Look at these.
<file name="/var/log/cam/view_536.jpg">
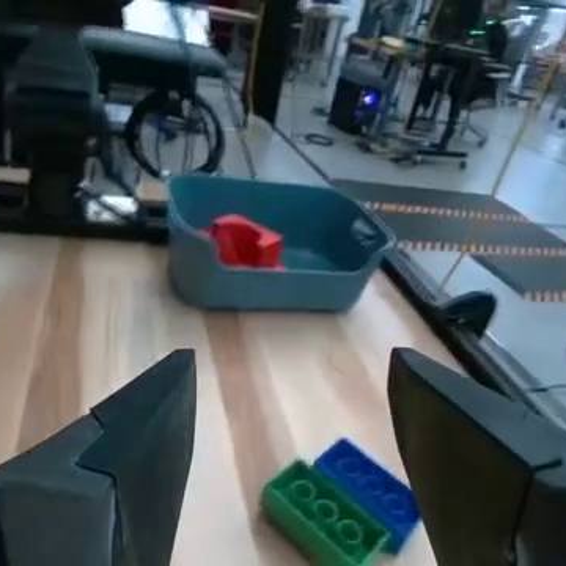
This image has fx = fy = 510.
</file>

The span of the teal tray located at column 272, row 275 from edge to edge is 8.2 inches.
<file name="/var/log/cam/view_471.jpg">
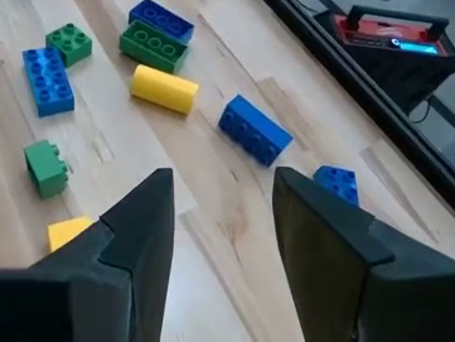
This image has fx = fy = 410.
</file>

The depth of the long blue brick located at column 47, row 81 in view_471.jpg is 14.3 inches.
